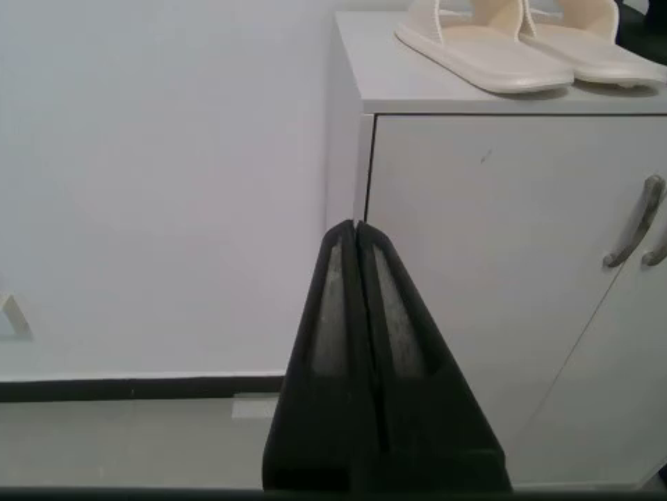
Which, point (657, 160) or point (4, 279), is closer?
point (657, 160)

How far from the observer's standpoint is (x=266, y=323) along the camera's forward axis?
0.714m

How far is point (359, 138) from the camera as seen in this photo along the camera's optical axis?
0.265 metres

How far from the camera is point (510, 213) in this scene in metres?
0.317

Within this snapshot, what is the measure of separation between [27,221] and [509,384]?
23.85 inches

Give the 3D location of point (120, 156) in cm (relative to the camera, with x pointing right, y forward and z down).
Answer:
(-25.2, 52.1, -11.1)

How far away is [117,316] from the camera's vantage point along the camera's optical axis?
67.8cm

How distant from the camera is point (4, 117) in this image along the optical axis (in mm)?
481

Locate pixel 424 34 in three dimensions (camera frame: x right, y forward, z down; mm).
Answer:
(64, 323, -153)

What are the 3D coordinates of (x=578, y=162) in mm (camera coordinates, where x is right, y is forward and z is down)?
(158, 297, -57)

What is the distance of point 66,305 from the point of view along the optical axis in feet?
2.146

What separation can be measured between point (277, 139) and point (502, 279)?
11.75 inches

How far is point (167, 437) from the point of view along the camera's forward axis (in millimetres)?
757

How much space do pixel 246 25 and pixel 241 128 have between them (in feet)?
0.354

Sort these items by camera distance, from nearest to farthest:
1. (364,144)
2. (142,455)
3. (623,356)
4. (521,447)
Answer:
1. (364,144)
2. (623,356)
3. (521,447)
4. (142,455)

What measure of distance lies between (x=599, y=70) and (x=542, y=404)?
360 millimetres

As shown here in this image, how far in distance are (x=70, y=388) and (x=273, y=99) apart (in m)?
0.627

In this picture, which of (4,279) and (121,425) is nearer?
(4,279)

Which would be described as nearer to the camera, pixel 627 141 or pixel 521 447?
pixel 627 141

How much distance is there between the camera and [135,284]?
2.104 feet

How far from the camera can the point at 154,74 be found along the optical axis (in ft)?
1.552

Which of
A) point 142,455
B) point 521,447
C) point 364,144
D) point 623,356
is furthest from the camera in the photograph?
point 142,455

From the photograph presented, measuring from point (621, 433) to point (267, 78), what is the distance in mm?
588
